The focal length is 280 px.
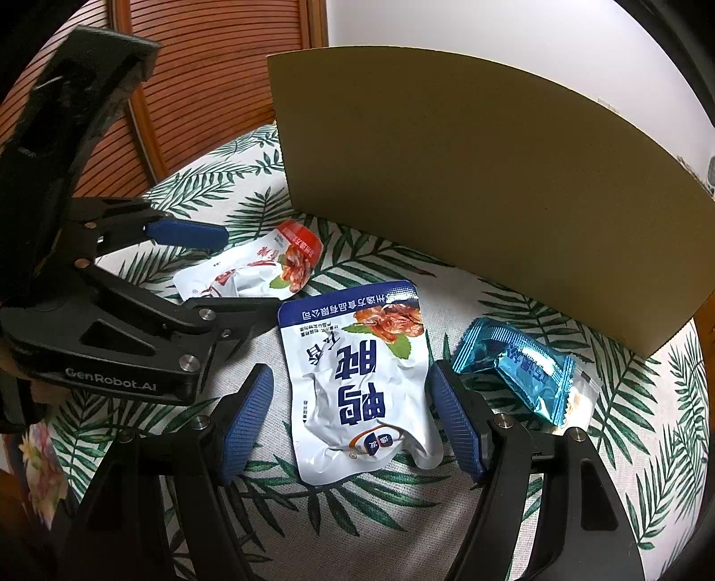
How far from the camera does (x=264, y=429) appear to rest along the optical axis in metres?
0.11

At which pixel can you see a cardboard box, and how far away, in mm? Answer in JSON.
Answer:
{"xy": [447, 188], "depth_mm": 129}

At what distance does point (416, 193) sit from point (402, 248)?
0.04 meters

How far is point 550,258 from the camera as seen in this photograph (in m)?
0.12

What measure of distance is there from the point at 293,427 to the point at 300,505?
3.4 centimetres

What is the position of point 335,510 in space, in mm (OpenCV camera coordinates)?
(-6, 85, 85)

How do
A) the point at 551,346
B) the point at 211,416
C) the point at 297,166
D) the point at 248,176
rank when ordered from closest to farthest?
the point at 211,416
the point at 551,346
the point at 297,166
the point at 248,176

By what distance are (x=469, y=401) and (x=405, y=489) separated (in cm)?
4.6

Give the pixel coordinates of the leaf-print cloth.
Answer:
[626, 402]

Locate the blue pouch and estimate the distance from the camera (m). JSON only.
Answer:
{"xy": [362, 385], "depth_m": 0.101}

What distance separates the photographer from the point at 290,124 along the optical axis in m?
0.15

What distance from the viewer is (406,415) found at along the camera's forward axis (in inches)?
3.76

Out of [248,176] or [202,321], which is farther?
[248,176]

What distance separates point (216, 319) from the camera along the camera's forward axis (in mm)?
103

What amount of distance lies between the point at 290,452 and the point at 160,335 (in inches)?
2.79

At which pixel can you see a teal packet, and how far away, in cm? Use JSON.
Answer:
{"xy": [514, 371], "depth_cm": 10.1}

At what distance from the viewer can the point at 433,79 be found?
0.09 m

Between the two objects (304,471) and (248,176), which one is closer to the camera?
(304,471)

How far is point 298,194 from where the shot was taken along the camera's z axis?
19.3 centimetres

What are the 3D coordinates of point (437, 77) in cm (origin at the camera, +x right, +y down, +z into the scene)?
(3.7, -9.4, 8.7)

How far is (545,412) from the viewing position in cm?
9.2
